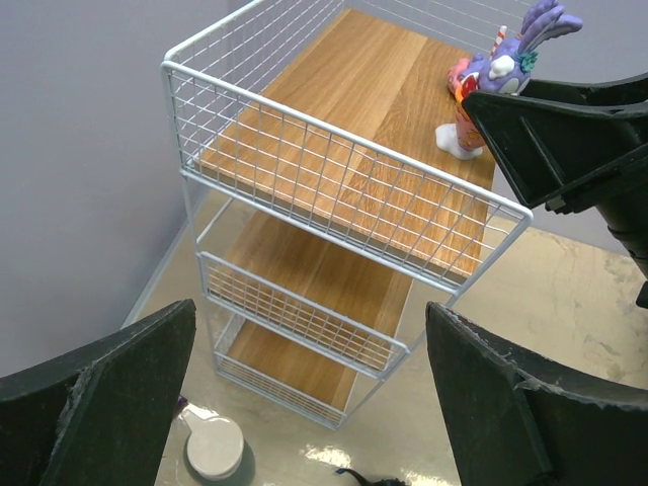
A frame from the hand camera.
Depth estimate for the spot at pixel (x=367, y=355), please.
=> 374 millimetres
Determine the distance from the spot at pixel (x=367, y=355) to the spot at pixel (x=528, y=361).
=> 297 millimetres
Estimate the camera's range to the spot at pixel (x=253, y=402).
=> 565 millimetres
